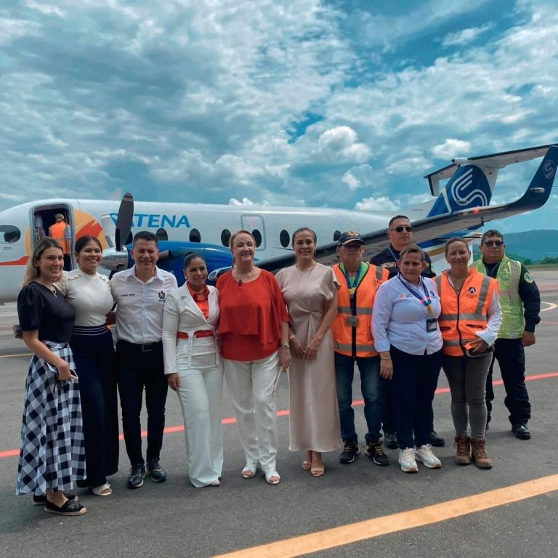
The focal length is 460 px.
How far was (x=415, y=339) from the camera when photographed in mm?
3426

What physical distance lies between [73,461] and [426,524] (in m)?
2.24

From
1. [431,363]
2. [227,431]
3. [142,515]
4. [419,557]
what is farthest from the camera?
[227,431]

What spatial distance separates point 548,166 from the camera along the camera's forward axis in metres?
8.06

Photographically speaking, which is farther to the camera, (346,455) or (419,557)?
(346,455)

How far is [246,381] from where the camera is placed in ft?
11.3

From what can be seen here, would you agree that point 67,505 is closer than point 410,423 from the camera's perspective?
Yes

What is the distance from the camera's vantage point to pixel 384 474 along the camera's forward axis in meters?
3.40

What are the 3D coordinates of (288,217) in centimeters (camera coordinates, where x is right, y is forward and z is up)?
(25, 1255, 169)

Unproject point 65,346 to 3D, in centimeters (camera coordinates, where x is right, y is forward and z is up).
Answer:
(-139, 296, -44)

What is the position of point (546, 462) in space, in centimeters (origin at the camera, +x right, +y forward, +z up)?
(205, 350, -141)

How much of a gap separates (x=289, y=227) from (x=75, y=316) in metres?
9.74

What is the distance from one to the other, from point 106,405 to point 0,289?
287 inches

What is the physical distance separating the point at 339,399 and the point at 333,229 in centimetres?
1030

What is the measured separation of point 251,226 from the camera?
12000 mm

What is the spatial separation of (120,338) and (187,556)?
1563 mm

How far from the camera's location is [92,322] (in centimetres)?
314

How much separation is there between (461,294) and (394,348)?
703mm

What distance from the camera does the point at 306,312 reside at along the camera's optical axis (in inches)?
138

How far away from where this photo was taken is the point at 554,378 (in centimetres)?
606

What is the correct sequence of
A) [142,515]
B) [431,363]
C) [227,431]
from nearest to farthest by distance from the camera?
[142,515] → [431,363] → [227,431]

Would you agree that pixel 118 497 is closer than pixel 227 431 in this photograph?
Yes

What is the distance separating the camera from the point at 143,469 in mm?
3398
